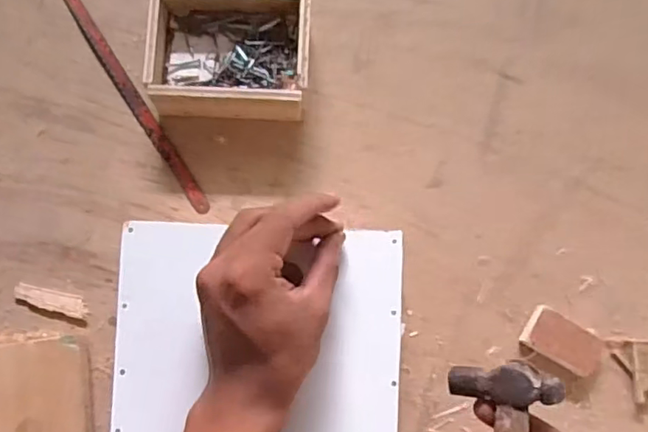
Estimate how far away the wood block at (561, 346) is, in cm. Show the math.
Opposite edges: (527, 321), (601, 364)
Physical span ~ 6.5 cm
Apparent span = sqrt((601 - 527)**2 + (364 - 321)**2) = 86 px
Focal length ~ 560 px
Depth = focal length * physical span / apparent span = 560 * 6.5 / 86 = 42.3 cm
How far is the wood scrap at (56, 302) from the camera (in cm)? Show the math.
Opposite edges: (13, 290), (89, 311)
Physical span ~ 6.4 cm
Apparent span = sqrt((89 - 13)**2 + (311 - 290)**2) = 79 px
Depth = focal length * physical span / apparent span = 560 * 6.4 / 79 = 45.4 cm
